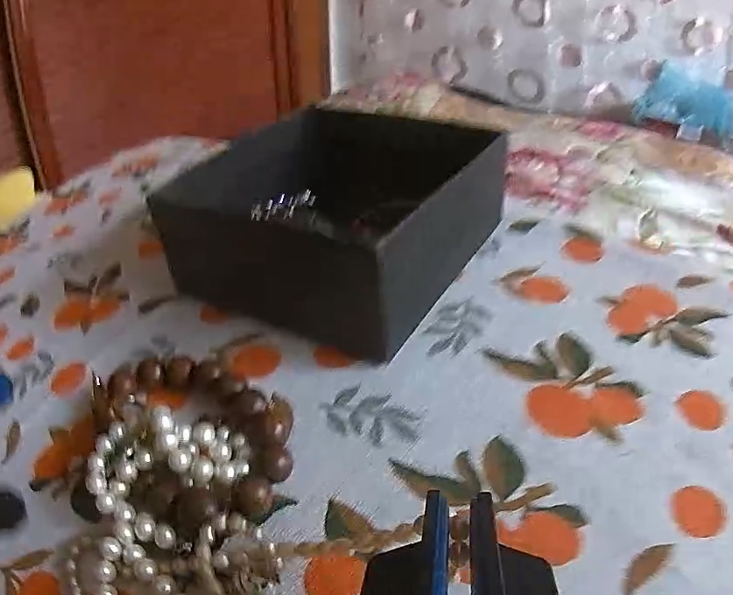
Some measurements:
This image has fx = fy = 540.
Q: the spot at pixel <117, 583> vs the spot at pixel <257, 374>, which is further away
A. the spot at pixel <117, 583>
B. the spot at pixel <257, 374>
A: B
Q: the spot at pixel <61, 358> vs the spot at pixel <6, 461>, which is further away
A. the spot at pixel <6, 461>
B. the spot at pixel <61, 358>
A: B
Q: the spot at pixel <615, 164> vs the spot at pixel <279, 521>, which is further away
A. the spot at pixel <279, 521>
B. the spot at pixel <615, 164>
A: B
